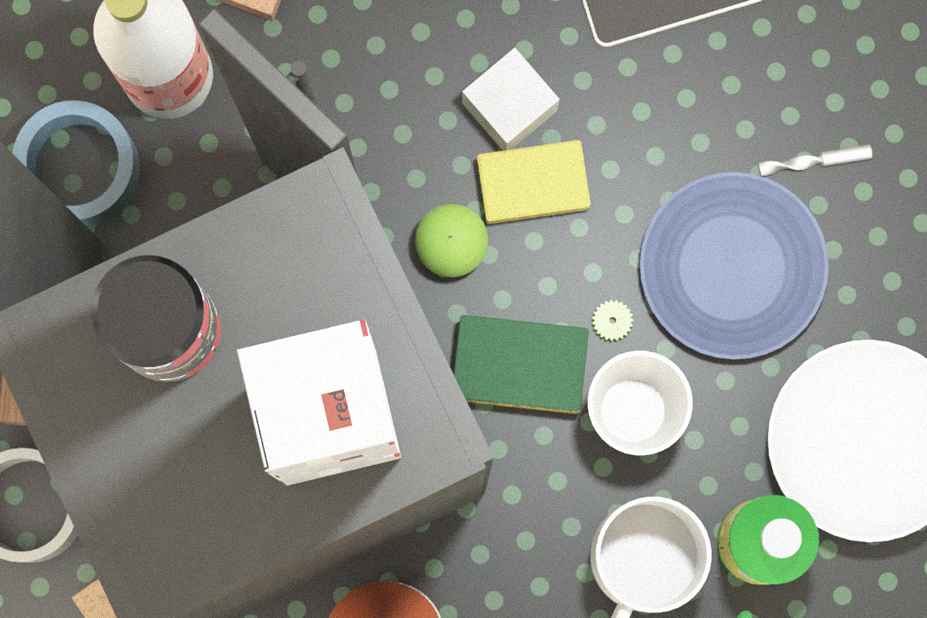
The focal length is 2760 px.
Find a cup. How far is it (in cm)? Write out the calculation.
Position in the image: (639, 402)
Edges: (603, 366), (676, 439)
Size in pixels = sqrt((676 - 603)**2 + (439 - 366)**2) = 103 px
Real size ~ 8.3 cm
Distance from the camera = focal length * real size / size in pixels = 2760 * 8.3 / 103 = 222.4 cm
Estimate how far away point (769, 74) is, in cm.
232.6
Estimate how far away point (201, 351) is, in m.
1.67
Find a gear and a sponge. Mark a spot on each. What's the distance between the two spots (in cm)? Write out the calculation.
Gear: pixel (619, 317), depth ~ 229.5 cm
Sponge: pixel (521, 363), depth ~ 227.0 cm
Offset in the image plane ~ 9.1 cm
Depth offset = 229.5 - 227.0 = 2.5 cm
Total distance = sqrt(offset in the image plane**2 + depth offset**2) = sqrt(9.1**2 + 2.5**2) = 9.4 cm
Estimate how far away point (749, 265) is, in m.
2.31
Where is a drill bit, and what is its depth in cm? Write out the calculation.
Position in the image: (823, 159)
Edges: (760, 169), (872, 151)
Size in pixels = sqrt((872 - 760)**2 + (169 - 151)**2) = 113 px
Real size ~ 9.5 cm
Distance from the camera = focal length * real size / size in pixels = 2760 * 9.5 / 113 = 232.0 cm
